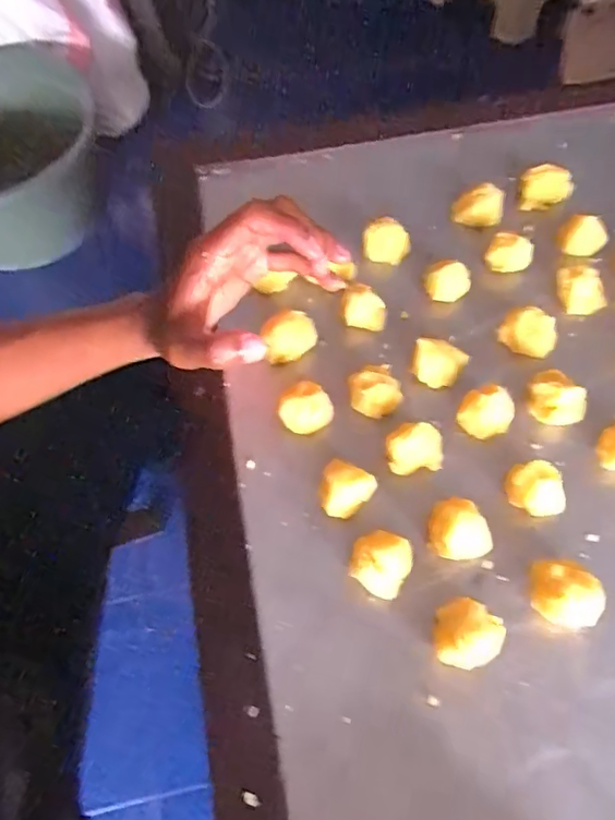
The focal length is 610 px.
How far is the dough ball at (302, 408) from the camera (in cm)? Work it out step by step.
Edge pixels: (277, 410), (333, 410)
Physical size ≈ 3.8 cm
Size in pixels = 333 - 277 = 56 px
Depth = focal length × physical size / size in pixels = 610 × 3.8 / 56 = 41.4 cm
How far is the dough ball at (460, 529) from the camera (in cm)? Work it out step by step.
Edge pixels: (427, 532), (491, 532)
Physical size ≈ 3.7 cm
Size in pixels = 491 - 427 = 64 px
Depth = focal length × physical size / size in pixels = 610 × 3.7 / 64 = 35.3 cm
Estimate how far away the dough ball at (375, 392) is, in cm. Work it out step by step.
Edge pixels: (349, 392), (402, 392)
Physical size ≈ 3.6 cm
Size in pixels = 402 - 349 = 53 px
Depth = focal length × physical size / size in pixels = 610 × 3.6 / 53 = 41.4 cm
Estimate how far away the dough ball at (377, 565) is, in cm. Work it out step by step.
Edge pixels: (381, 530), (382, 600)
Physical size ≈ 4.0 cm
Size in pixels = √((382 - 381)² + (600 - 530)²) = 70 px
Depth = focal length × physical size / size in pixels = 610 × 4.0 / 70 = 34.9 cm
